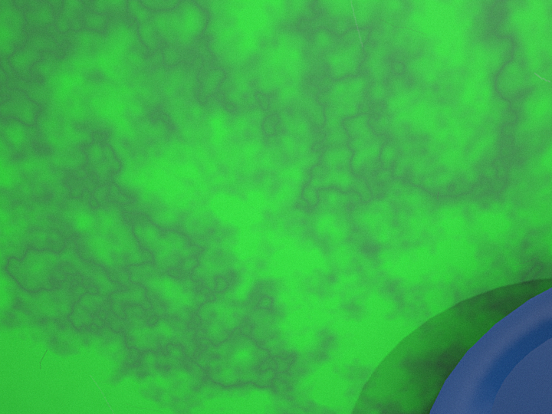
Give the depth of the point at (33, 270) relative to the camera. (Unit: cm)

Roughly 16.2 centimetres.

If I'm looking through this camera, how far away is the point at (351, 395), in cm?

It's roughly 18.0 centimetres from the lens.

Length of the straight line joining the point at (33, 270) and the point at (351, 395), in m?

My estimate is 0.152 metres.

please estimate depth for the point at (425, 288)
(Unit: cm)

The point at (425, 288) sits about 16.4 centimetres away.

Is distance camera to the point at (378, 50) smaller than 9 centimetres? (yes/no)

no

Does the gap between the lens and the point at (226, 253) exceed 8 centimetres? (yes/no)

yes

